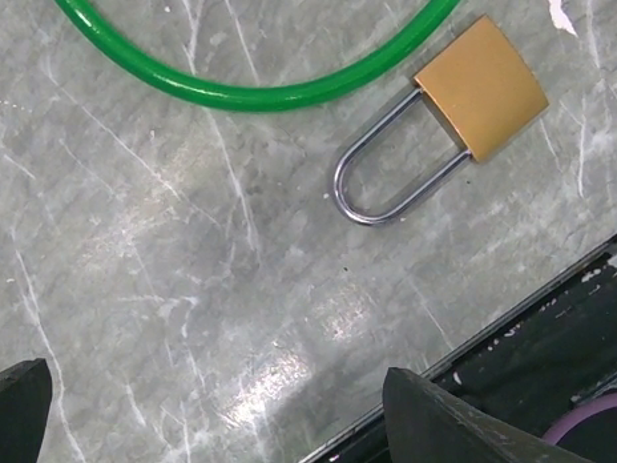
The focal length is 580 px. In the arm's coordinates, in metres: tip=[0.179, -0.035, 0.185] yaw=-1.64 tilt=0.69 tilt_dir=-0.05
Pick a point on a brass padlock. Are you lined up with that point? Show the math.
Brass padlock: at (479, 85)
Where the gripper would land if lowered straight down: (235, 277)
Offset right in the image ≈ 0.121 m
Offset up in the image ≈ 0.101 m
Image right, in the arm's axes = (cos(yaw), sin(yaw)) = (cos(-1.64), sin(-1.64)) = (-0.069, -0.998)
Image up, in the arm's axes = (-sin(yaw), cos(yaw)) = (0.998, -0.069)
Move = offset right × image right + offset up × image up = 0.121 × (-0.069, -0.998) + 0.101 × (0.998, -0.069) = (0.092, -0.128) m
New position = tip + move = (0.179, -0.035) + (0.092, -0.128) = (0.271, -0.163) m
Distance to move = √(0.092² + (-0.128)²) = 0.158 m
Lined up (within 0.02 m)? 0.158 ≥ 0.02, so no
